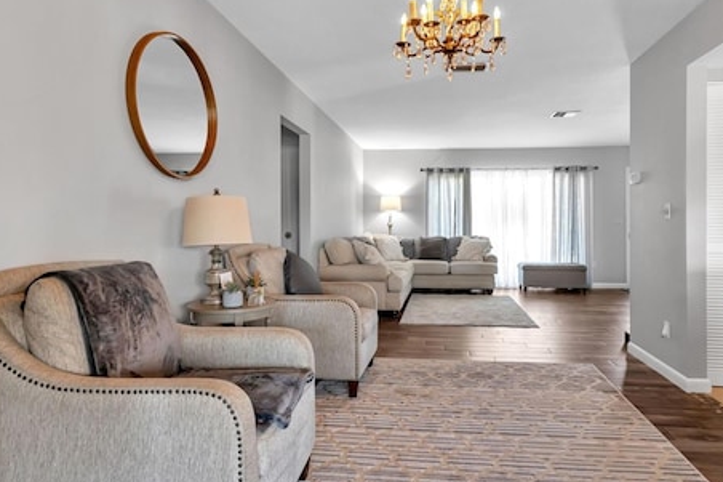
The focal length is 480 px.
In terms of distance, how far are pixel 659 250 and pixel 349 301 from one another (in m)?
2.37

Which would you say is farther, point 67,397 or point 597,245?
point 597,245

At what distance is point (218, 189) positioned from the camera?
322cm

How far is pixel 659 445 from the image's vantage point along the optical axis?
2281mm

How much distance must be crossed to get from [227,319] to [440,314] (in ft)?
12.2

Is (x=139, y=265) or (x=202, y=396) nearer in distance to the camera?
(x=202, y=396)

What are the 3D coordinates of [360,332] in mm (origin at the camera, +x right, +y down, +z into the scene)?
(5, 595, 3147)

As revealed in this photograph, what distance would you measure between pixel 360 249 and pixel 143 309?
4.53 meters

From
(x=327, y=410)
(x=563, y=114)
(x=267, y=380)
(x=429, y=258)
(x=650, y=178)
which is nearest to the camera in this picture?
(x=267, y=380)

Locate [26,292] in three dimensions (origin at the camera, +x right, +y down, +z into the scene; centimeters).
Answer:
(-108, 17, 166)

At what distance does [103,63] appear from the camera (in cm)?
224

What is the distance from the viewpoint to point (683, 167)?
3094 millimetres

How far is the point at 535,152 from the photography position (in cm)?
855

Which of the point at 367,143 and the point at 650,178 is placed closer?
the point at 650,178

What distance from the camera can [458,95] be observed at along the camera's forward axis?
204 inches

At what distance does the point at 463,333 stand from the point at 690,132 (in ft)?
9.00

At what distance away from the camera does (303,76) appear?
4.59 m

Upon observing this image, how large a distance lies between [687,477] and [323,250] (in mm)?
4721

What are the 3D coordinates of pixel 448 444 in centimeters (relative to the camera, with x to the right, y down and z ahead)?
(44, 102, 239)

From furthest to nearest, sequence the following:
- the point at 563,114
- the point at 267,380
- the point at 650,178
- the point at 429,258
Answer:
the point at 429,258 > the point at 563,114 > the point at 650,178 > the point at 267,380

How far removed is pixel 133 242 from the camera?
245 cm

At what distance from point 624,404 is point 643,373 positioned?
78 cm

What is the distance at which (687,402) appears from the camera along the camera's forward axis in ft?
9.38
